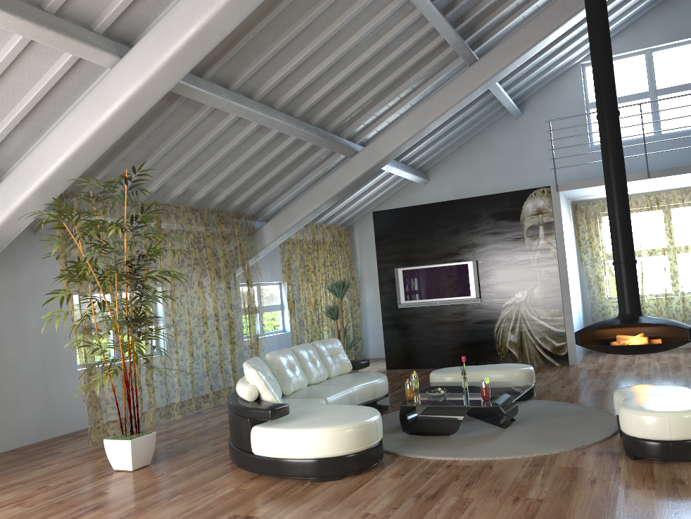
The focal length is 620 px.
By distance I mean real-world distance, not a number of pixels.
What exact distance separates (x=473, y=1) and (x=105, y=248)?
195 inches

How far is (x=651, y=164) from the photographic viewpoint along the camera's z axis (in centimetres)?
1005

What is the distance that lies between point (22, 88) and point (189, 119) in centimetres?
179

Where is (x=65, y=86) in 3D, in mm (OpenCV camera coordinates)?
(-2325, -1430, 5149)

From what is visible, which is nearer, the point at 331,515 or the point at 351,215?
the point at 331,515

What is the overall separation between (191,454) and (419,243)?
5.52 m

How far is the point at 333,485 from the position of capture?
426cm

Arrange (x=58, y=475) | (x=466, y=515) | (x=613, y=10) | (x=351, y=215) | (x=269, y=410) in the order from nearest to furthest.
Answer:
1. (x=466, y=515)
2. (x=269, y=410)
3. (x=58, y=475)
4. (x=613, y=10)
5. (x=351, y=215)

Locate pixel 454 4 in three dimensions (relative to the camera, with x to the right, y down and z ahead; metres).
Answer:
(1.23, -2.86, 6.99)

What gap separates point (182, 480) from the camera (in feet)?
15.4

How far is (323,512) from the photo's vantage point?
3750mm

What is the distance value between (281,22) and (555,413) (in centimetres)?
444

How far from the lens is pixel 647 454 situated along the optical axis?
13.7 feet

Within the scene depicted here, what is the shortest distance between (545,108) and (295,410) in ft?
25.8

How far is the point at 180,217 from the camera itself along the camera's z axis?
11.7m

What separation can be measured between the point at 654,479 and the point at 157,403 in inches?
338

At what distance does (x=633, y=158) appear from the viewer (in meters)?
10.2

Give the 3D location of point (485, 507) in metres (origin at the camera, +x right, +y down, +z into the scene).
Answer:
(0.81, 1.43, 3.61)

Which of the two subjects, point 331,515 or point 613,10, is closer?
point 331,515

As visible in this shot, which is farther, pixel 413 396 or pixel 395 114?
pixel 395 114

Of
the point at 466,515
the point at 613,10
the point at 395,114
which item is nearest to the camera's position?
the point at 466,515

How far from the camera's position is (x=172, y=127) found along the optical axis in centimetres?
642

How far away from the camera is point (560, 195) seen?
30.0 feet
